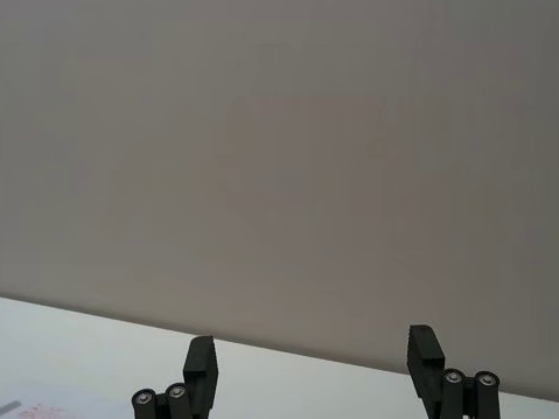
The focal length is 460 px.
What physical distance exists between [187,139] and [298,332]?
8.55 inches

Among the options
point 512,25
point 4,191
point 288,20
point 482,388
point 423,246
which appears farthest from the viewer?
point 4,191

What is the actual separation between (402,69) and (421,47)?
0.069 ft

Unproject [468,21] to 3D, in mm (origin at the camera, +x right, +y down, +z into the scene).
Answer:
(138, -137, 330)

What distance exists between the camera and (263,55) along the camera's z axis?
376mm

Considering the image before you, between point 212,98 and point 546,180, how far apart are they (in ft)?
0.930

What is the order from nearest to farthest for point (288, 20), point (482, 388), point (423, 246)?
point (482, 388) < point (288, 20) < point (423, 246)

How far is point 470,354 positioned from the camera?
1.396ft

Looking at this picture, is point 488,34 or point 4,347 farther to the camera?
point 4,347

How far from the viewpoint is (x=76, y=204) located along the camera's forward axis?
47.3 centimetres

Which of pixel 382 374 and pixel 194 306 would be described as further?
pixel 194 306

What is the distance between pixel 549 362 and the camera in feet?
1.341

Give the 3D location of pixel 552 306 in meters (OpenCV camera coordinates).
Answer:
(0.243, 0.086, 0.391)

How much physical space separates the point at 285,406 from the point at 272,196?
0.184 m

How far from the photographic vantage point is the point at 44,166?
46.8 cm

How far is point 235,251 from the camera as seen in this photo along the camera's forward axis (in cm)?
44.7

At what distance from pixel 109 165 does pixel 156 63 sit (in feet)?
0.364

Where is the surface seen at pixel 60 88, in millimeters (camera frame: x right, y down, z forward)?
(-201, -111, 434)

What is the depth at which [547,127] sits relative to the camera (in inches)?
13.48

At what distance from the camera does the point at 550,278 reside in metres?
0.383

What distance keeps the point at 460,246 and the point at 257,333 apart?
0.220 m

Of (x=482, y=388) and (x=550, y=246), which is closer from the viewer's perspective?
(x=482, y=388)

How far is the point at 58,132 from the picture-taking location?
0.450 metres
